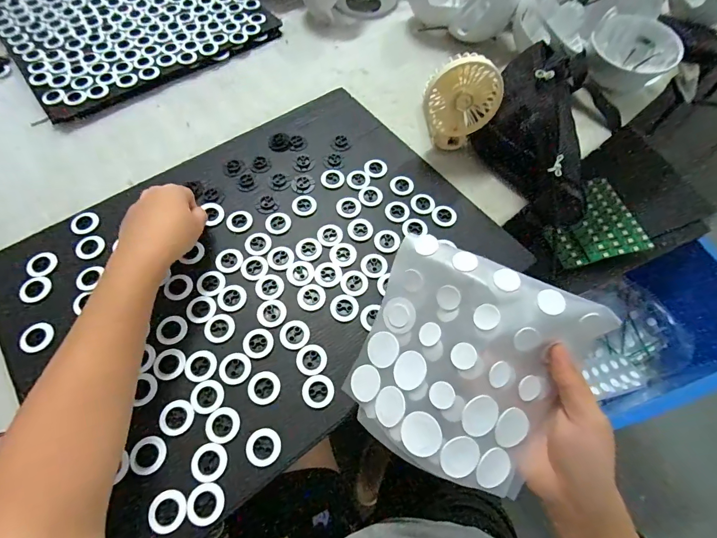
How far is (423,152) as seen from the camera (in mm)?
481

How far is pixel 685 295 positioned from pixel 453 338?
73.9 cm

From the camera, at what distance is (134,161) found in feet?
1.509

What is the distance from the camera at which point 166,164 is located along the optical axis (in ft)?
1.502

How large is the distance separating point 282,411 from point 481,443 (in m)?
0.168

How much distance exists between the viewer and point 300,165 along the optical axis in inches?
17.77

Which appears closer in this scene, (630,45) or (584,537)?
(584,537)

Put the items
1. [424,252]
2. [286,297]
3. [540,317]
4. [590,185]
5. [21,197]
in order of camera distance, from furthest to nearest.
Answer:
[590,185], [21,197], [286,297], [424,252], [540,317]

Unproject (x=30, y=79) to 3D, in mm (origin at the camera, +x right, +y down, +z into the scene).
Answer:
(-449, -260, 497)

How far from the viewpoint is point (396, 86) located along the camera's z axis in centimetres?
53.4

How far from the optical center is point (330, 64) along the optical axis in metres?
0.551

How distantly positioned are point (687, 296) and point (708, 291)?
0.033 meters

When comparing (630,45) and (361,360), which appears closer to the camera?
(361,360)

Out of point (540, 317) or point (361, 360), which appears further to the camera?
point (361, 360)

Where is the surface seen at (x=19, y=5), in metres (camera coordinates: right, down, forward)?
(-0.533, -0.413, 0.570)

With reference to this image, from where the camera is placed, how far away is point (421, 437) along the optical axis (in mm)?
253

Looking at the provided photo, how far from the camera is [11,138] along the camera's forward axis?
18.37 inches

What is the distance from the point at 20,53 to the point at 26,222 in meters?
0.303

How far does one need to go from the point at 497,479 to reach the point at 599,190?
23.88 inches

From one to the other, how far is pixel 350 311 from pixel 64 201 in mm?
362

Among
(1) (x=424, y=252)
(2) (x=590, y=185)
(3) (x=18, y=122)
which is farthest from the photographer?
(2) (x=590, y=185)

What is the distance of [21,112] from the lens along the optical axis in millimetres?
489

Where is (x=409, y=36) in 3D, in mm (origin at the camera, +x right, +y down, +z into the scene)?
(83, -380, 599)
